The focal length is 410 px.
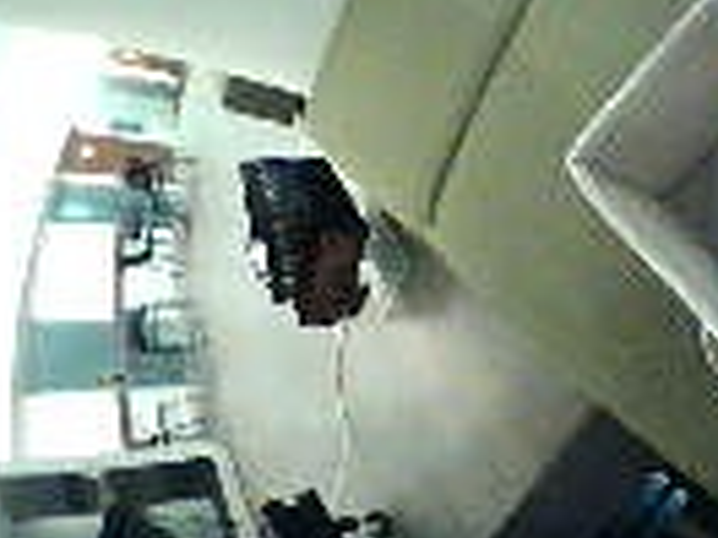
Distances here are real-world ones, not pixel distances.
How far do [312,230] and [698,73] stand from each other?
3.190 ft

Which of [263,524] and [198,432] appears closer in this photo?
[263,524]

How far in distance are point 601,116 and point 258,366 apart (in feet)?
9.008

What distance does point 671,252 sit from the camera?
0.160 meters

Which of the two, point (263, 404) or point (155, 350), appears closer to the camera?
point (263, 404)

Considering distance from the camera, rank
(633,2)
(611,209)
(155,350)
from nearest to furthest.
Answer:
(611,209), (633,2), (155,350)

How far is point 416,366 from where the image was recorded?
1294mm

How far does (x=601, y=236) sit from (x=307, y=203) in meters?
0.878

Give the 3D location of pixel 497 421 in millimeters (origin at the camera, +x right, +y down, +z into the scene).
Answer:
(342, 408, 999)

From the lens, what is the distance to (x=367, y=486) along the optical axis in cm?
156.9

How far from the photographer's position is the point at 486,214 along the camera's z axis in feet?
1.501

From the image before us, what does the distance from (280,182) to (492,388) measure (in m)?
0.790

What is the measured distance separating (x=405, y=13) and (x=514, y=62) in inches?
11.77

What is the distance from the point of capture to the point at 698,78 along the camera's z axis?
15.2 cm

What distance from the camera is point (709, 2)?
113 mm

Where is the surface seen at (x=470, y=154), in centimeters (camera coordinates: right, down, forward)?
(13.0, -14.3, 48.5)

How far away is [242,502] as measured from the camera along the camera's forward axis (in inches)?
125.37

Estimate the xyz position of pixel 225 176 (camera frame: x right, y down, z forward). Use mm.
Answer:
(-1196, -787, 3696)

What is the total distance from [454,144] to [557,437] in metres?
0.731

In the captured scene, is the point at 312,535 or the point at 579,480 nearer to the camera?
the point at 312,535

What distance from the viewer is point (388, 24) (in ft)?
2.227

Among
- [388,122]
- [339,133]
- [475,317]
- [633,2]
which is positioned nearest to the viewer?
[633,2]

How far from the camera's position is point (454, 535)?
3.747ft
